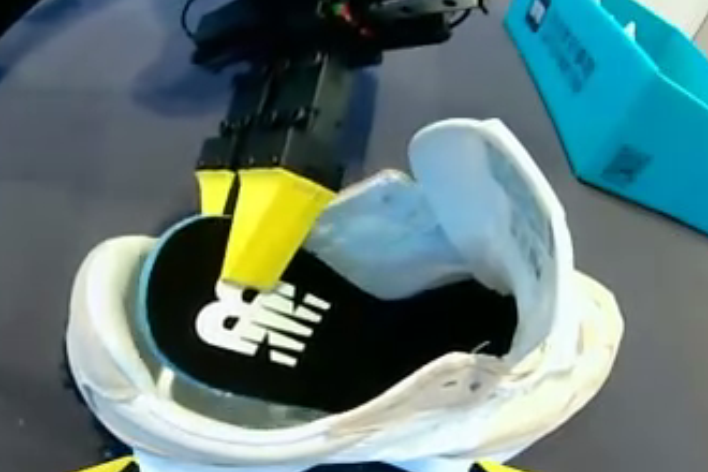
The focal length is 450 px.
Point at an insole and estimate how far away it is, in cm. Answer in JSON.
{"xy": [316, 344], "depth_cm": 17.0}
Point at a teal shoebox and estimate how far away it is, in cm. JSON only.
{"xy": [659, 134], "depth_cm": 29.4}
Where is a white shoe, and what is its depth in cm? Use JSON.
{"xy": [479, 213], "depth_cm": 14.1}
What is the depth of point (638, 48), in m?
0.266
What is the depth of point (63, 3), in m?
0.420
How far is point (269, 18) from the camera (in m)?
0.145
